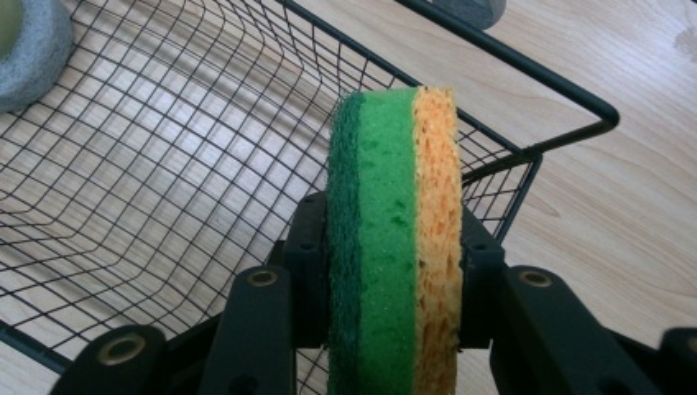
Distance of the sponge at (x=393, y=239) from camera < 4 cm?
nope
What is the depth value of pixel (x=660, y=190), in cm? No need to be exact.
22
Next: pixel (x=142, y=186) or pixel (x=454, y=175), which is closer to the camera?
pixel (x=454, y=175)
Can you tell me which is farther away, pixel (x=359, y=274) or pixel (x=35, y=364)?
pixel (x=35, y=364)
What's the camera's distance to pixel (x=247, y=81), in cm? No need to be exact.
21
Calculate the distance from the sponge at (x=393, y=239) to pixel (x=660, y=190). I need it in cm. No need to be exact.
24
